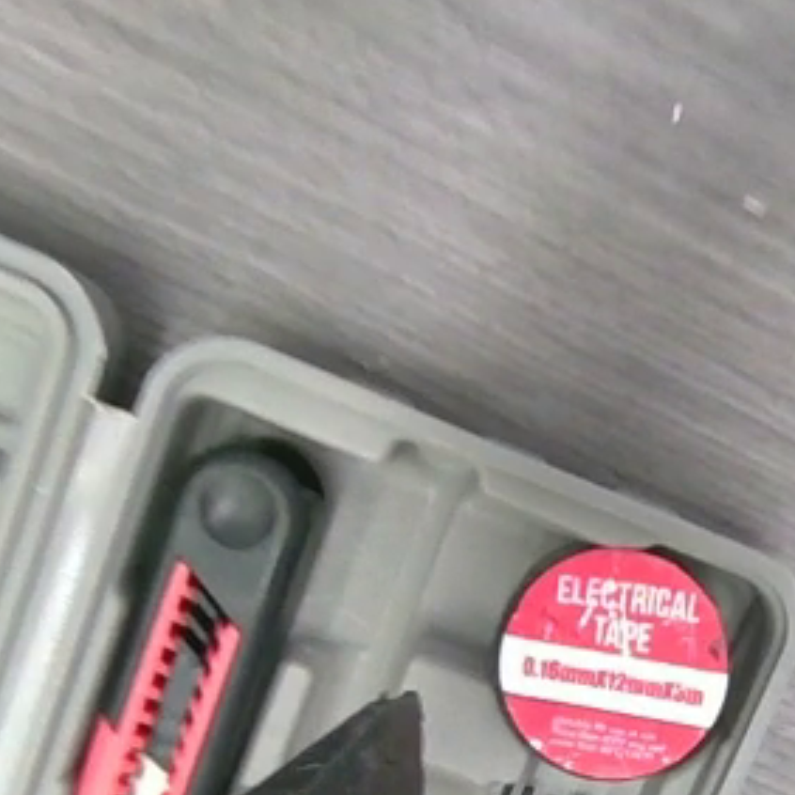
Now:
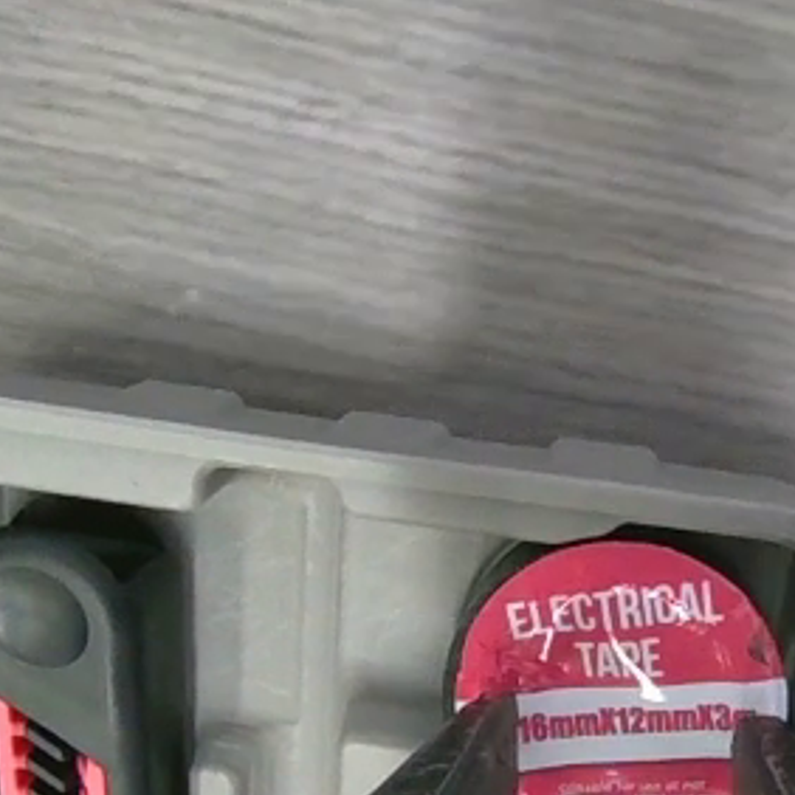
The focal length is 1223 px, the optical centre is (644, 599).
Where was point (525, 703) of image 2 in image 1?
[548, 652]
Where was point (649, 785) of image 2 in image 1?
[617, 729]
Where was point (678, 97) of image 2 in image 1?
[730, 326]
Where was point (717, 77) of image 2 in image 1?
[757, 321]
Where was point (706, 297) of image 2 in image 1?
[716, 449]
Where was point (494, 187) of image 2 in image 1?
[604, 347]
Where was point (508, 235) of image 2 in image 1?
[604, 378]
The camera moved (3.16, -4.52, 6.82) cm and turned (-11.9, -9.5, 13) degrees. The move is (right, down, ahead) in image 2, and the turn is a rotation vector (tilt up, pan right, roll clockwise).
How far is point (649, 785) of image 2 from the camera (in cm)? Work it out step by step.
Match in image 1: (617, 729)
Lens distortion: small
Corrected for the turn = (617, 729) rotated by (11.9, 9.5, -13) degrees = (821, 455)
Disparity in y = 455 - 785 = -330 px
Pixels from centre = 455 - 599 = -144 px
Depth = (focal length × move down - pixels from centre × move ahead) / disparity = (1223 × (-4.52) - (-144) × 6.82) / (-330) = (-5527.96 - (-982.08)) / (-330) = -4545.88 / (-330) = 13.8 cm
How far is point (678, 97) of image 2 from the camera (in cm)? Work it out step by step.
Match in image 1: (730, 326)
Lens distortion: small
Corrected for the turn = (730, 326) rotated by (11.9, 9.5, -13) degrees = (850, -4)
Disparity in x = 850 - 678 = 172 px
Pixels from centre = 850 - 644 = 206 px
Depth = (focal length × move right - pixels from centre × move ahead) / disparity = (1223 × 3.16 - 206 × 6.82) / 172 = (3864.68 - 1404.92) / 172 = 2459.76 / 172 = 14.3 cm
